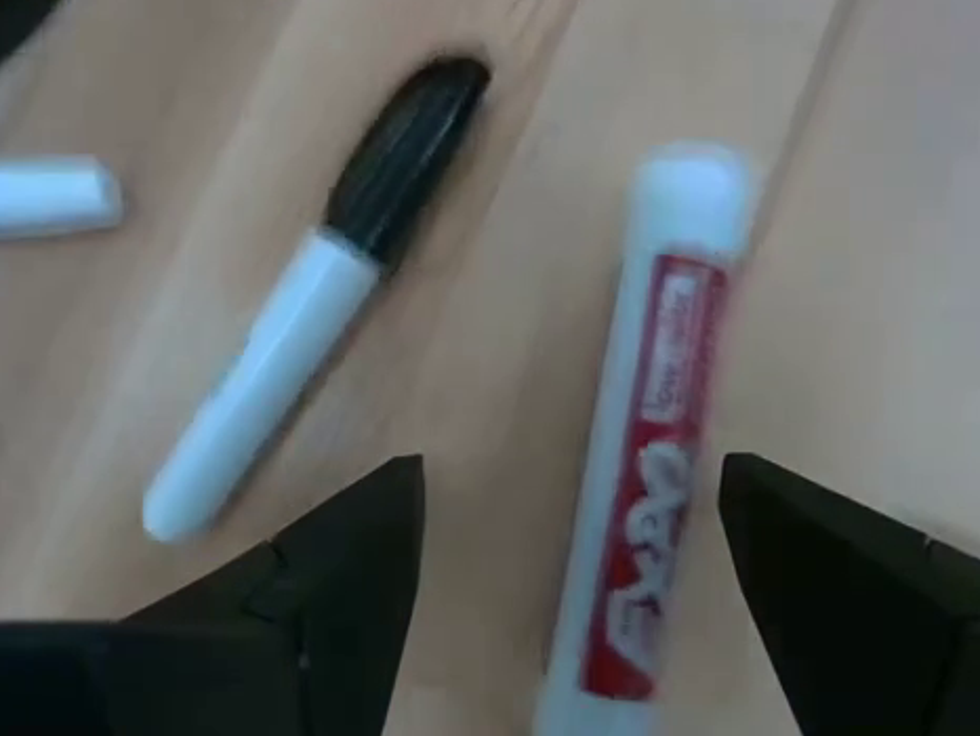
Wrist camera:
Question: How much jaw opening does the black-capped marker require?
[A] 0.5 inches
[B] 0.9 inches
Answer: A

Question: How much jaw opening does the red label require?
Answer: 0.4 inches

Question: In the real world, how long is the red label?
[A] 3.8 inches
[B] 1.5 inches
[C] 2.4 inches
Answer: C

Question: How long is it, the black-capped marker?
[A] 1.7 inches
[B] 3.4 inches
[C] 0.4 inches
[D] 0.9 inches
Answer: B

